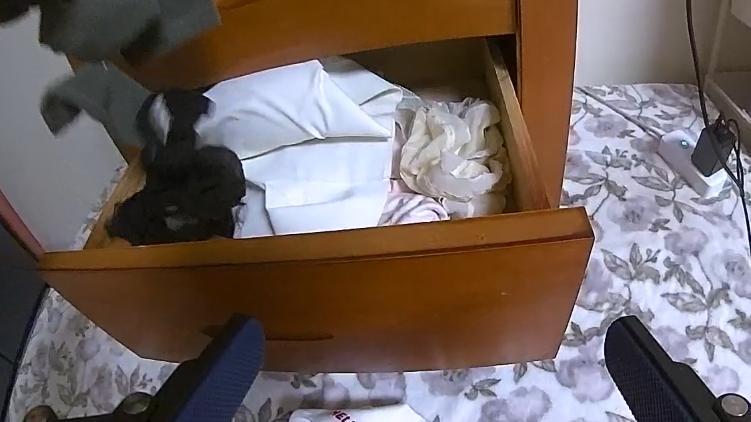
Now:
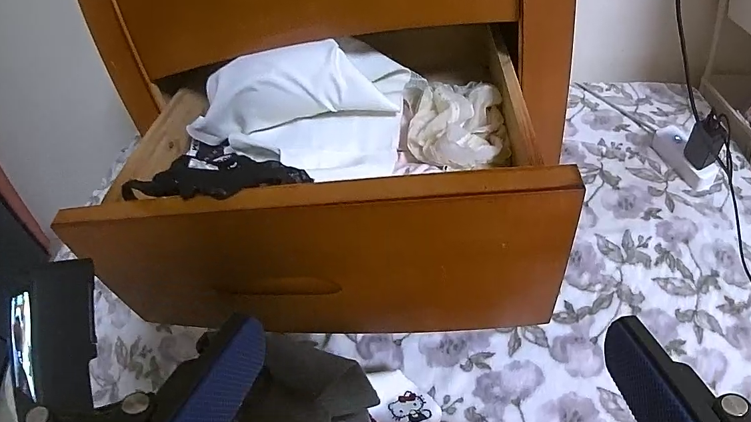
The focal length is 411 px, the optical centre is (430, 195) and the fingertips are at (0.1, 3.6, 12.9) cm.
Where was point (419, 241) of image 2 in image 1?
[414, 293]
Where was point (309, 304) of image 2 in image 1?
[303, 349]
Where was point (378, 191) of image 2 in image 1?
[370, 244]
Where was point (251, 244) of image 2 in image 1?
[238, 295]
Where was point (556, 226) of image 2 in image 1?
[562, 273]
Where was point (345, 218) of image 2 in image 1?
[337, 271]
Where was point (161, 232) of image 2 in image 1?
[147, 281]
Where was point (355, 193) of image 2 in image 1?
[346, 246]
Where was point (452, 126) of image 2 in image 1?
[447, 154]
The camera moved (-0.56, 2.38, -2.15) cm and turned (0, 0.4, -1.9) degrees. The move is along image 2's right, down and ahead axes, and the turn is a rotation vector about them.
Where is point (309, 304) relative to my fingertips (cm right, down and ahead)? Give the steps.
Same point in image 1: (303, 349)
Lens distortion: too large to triangulate
Depth ≈ 27.5 cm
Right of the camera ≈ -8.6 cm
Down from the camera ≈ 7.7 cm
Offset = (right, down, depth) - fingertips = (-8.6, 7.7, 27.5) - (0.1, 3.6, 12.9) = (-8.7, 4.1, 14.6) cm
Between the fingers? no
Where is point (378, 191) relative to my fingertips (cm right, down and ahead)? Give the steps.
Same point in image 1: (370, 244)
Lens distortion: small
Without the rotation = (370, 244) rotated by (0, -0.4, 1.9) degrees = (365, 242)
Disparity in y = 242 - 191 = 51 px
Pixels from centre = 242 - 195 = 47 px
Depth = (focal length · move down - pixels from centre · move ahead) / disparity = (411 · 2.38 - 47 · (-2.15)) / 51 = (978.18 - (-101.05)) / 51 = 1079.23 / 51 = 21.2 cm
Right of the camera = (x - centre x) · depth / focal length = (378 - 430) · 21.2 / 411 = -2.7 cm
Down from the camera = (y - centre y) · depth / focal length = (191 - 195) · 21.2 / 411 = -0.2 cm
Offset = (right, down, depth) - fingertips = (-2.7, -0.2, 21.2) - (0.1, 3.6, 12.9) = (-2.8, -3.8, 8.3) cm
Between the fingers? no
